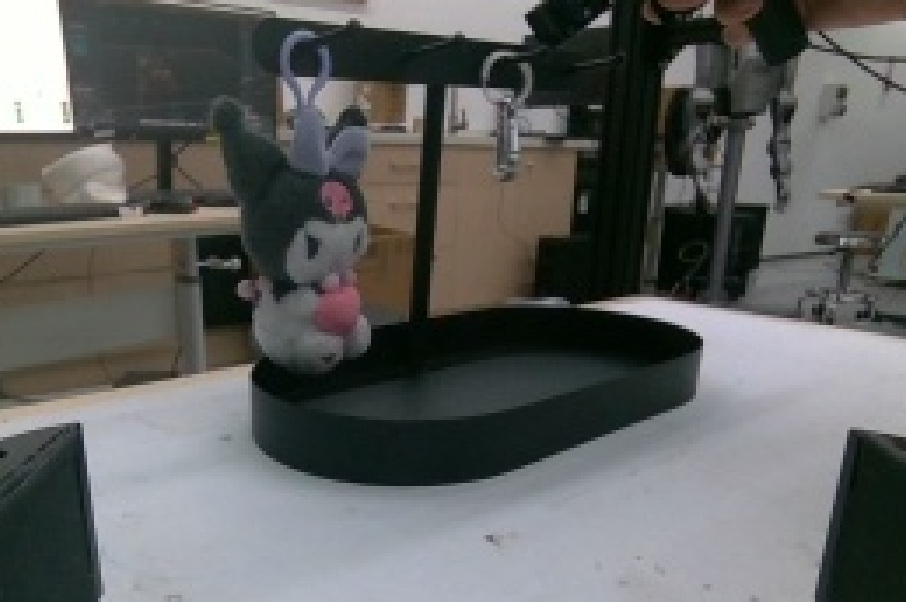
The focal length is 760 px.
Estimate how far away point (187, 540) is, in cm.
28.1
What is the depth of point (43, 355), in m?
1.913
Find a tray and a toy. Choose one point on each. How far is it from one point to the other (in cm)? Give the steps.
Tray: at (477, 390), depth ≈ 45.8 cm
Toy: at (306, 232), depth ≈ 35.8 cm
Offset across the image ≈ 11.7 cm
Depth offset = 45.8 - 35.8 = 10.0 cm
Total distance = √(offset across the image² + depth offset²) = √(11.7² + 10.0²) = 15.4 cm
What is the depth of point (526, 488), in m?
0.329
